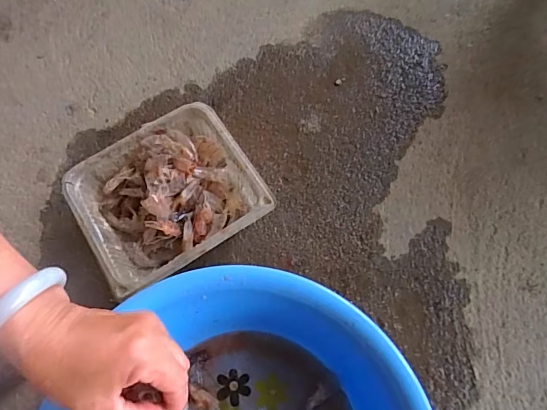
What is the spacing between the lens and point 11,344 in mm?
264

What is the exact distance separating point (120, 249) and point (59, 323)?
218 mm

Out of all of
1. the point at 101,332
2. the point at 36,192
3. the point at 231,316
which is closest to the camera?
the point at 101,332

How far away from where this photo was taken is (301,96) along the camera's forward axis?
0.585m

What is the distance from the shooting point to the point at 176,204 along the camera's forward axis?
48.9 cm

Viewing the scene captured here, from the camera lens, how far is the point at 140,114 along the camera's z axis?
0.582 metres

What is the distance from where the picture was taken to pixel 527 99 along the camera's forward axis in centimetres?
56.4

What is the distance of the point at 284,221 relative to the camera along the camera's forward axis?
0.521m

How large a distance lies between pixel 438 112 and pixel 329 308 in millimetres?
340

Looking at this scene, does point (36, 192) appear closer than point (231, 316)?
No

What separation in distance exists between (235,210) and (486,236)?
30.5 centimetres

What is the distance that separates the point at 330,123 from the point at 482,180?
206 millimetres

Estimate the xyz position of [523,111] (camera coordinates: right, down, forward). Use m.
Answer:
(0.332, -0.124, 0.558)

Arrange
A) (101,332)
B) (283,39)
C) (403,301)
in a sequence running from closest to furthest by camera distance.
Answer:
(101,332) → (403,301) → (283,39)

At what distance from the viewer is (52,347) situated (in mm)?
267

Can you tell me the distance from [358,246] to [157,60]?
38.9 centimetres

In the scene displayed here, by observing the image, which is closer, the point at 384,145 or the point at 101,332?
the point at 101,332

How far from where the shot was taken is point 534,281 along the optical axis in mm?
485

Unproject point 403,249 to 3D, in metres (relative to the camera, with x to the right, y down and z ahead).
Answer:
(0.157, 0.053, 0.506)

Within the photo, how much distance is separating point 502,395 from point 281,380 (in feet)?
0.769

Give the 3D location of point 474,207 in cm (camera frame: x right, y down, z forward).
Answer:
(24.8, 0.3, 51.8)

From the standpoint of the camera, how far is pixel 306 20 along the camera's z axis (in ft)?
2.067
